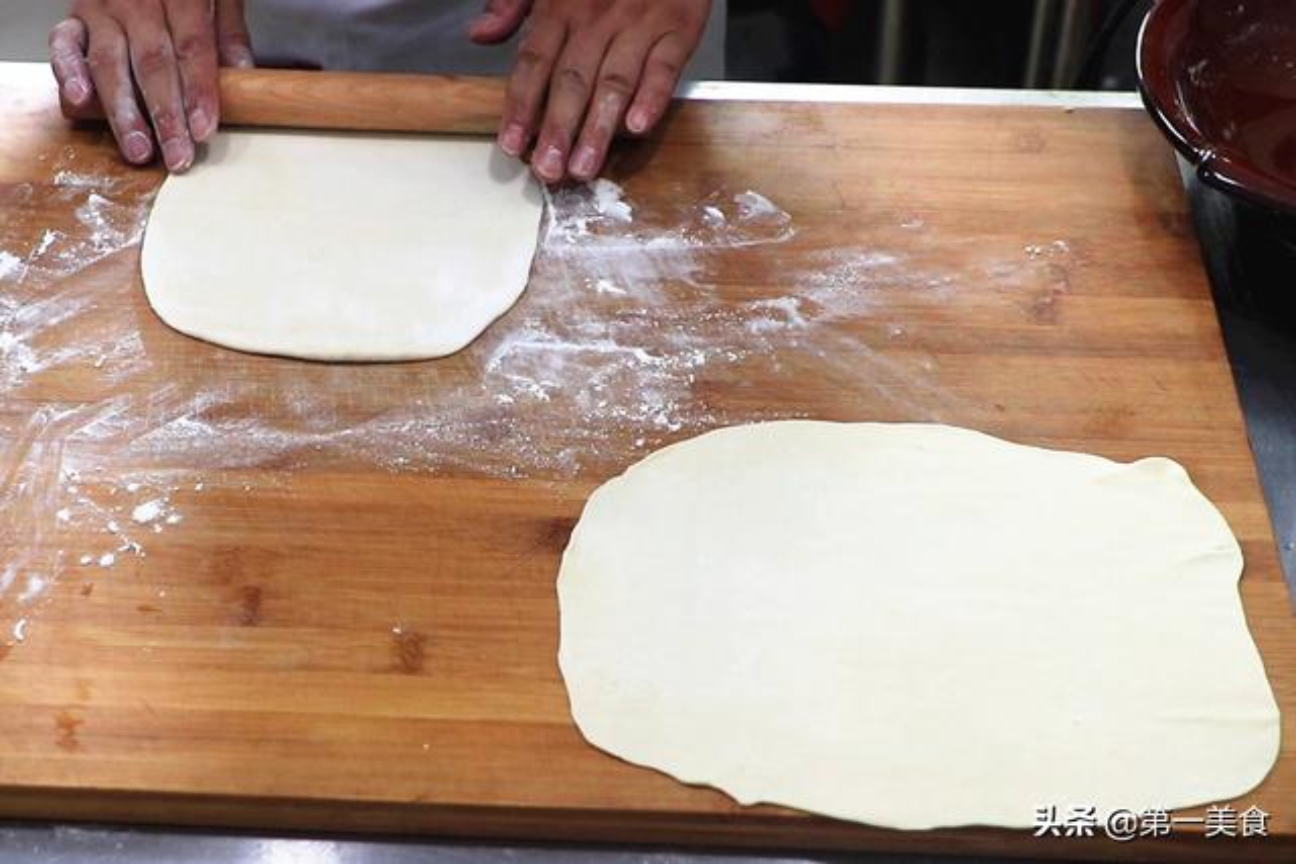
the dough at (912, 628) vs the wooden rolling pin at (351, 102) nearer camera: the dough
point (640, 452) z-depth: 1.09 m
point (788, 294)/point (1270, 729) closer to camera: point (1270, 729)
point (1054, 377) z-depth: 1.12 m
the dough at (912, 628) ↔ the wooden rolling pin at (351, 102) distance: 0.46 m
